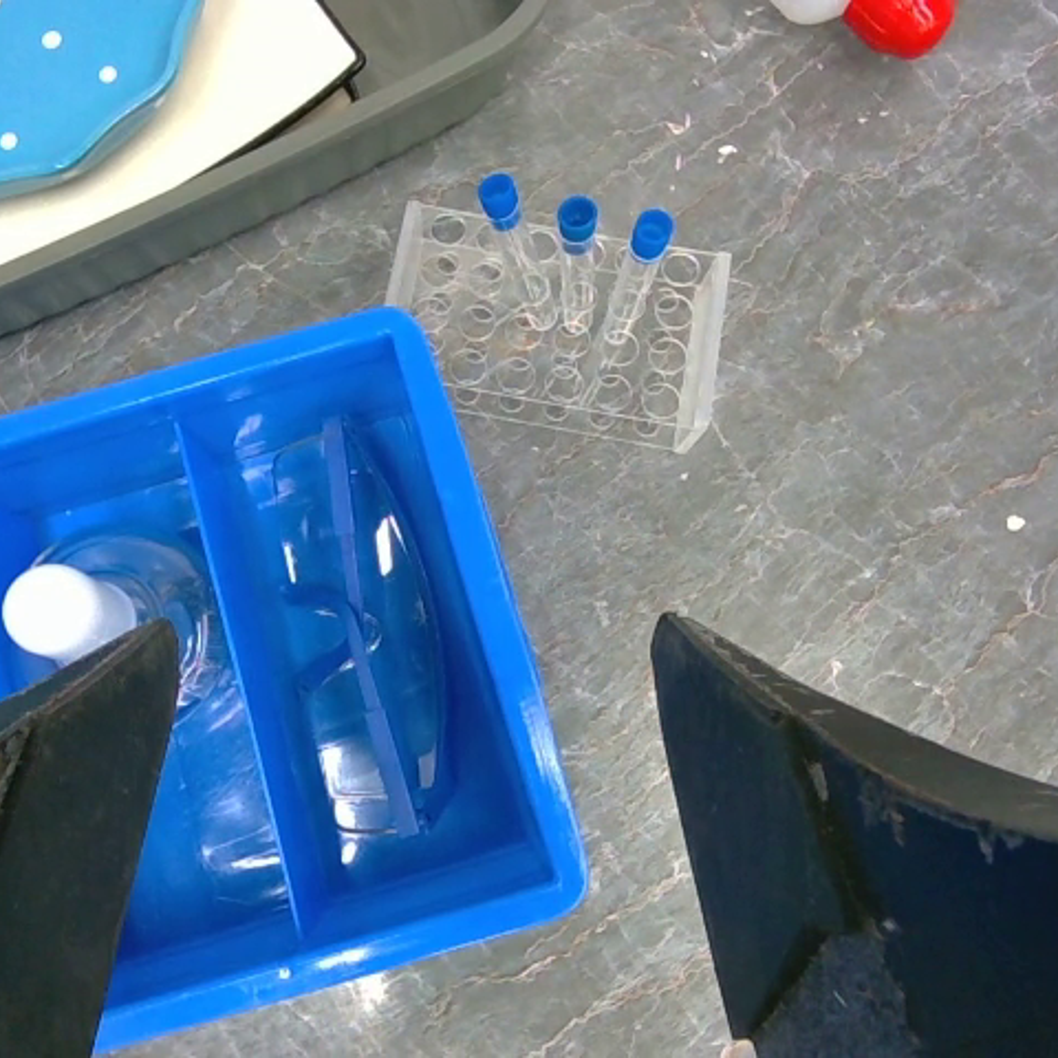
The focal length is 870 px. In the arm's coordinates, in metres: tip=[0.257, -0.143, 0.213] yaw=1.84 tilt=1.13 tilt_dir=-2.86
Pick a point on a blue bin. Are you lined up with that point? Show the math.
Blue bin: pixel (159, 452)
Where the gripper would land, going straight down: (439, 701)
Offset right in the image ≈ -0.104 m
Offset up in the image ≈ 0.091 m
Image right, in the arm's axes = (cos(yaw), sin(yaw)) = (cos(1.84), sin(1.84)) = (-0.266, 0.964)
Image up, in the arm's axes = (-sin(yaw), cos(yaw)) = (-0.964, -0.266)
Move = offset right · image right + offset up · image up = -0.104 · (-0.266, 0.964) + 0.091 · (-0.964, -0.266) = (-0.060, -0.124) m
Goal = tip + move = (0.257, -0.143) + (-0.060, -0.124) = (0.197, -0.267) m
Distance to move = √((-0.060)² + (-0.124)²) = 0.138 m
Lined up (within 0.02 m)? 0.138 ≥ 0.02, so no
